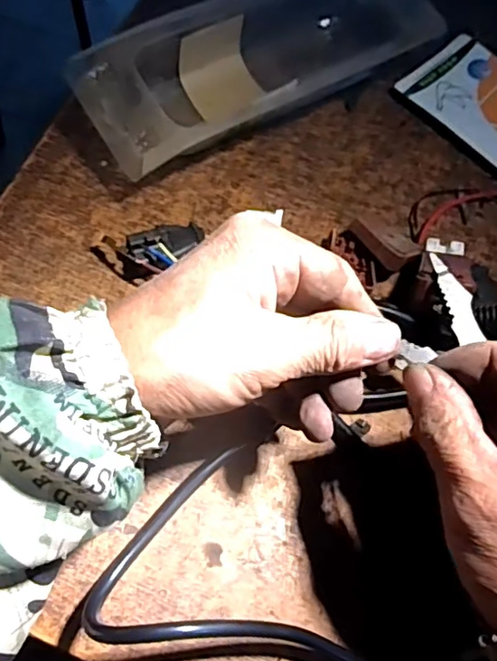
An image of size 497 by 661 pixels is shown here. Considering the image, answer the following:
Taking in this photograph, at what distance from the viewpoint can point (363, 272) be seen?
378 mm

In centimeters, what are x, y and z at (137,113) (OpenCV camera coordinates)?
(-7.0, -12.9, 37.3)

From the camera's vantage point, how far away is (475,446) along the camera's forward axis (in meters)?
0.228

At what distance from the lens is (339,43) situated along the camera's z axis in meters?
0.478

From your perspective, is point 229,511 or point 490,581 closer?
point 490,581

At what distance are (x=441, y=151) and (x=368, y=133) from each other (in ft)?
0.172

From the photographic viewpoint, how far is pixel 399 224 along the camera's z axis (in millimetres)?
413

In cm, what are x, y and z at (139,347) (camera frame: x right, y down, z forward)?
(-4.1, 0.7, 21.0)

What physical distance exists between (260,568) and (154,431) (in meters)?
0.113

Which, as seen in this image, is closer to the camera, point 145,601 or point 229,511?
point 145,601

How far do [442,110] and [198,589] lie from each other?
37.1 centimetres

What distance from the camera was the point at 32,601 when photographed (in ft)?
0.779

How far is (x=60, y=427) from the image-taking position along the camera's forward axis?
19.1 centimetres

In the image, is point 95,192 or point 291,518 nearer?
point 291,518

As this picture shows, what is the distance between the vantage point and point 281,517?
0.300 m

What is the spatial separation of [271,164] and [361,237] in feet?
0.274

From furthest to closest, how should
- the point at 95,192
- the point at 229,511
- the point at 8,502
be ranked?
the point at 95,192 → the point at 229,511 → the point at 8,502

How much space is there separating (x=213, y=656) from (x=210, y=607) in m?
0.023

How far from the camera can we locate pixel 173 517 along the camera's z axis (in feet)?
0.946

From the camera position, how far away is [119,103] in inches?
14.70

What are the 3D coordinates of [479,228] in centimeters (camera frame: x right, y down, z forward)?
(14.8, -6.1, 42.0)

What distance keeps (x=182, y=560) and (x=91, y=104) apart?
10.91 inches

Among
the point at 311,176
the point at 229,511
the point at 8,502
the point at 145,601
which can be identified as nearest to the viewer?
the point at 8,502
